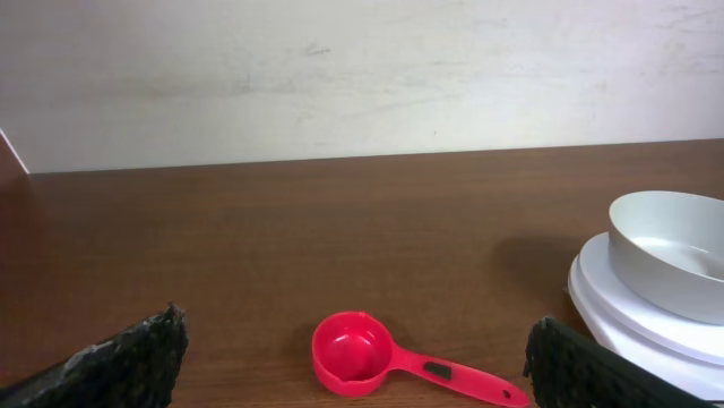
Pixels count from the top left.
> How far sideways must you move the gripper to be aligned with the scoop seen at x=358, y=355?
It's 3 mm to the left.
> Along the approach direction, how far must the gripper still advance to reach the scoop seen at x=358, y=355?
130 mm along the approach axis.
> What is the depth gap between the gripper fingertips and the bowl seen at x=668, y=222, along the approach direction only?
I'd say 206 mm.
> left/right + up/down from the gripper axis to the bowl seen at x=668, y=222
You'd move 265 mm to the right and 80 mm down.
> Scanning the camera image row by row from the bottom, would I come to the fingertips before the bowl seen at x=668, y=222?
Yes.
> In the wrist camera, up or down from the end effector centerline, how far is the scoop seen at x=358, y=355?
155 mm down.
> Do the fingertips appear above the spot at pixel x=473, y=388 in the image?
Yes.
